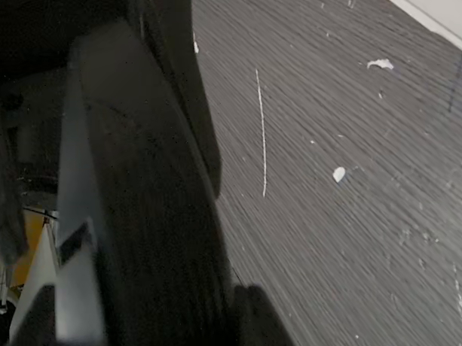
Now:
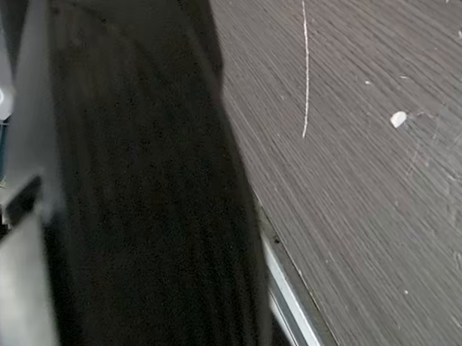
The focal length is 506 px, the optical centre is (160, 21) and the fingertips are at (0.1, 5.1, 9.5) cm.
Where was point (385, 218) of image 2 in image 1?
[334, 267]
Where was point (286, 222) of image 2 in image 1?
[253, 279]
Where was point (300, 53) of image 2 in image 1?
[256, 117]
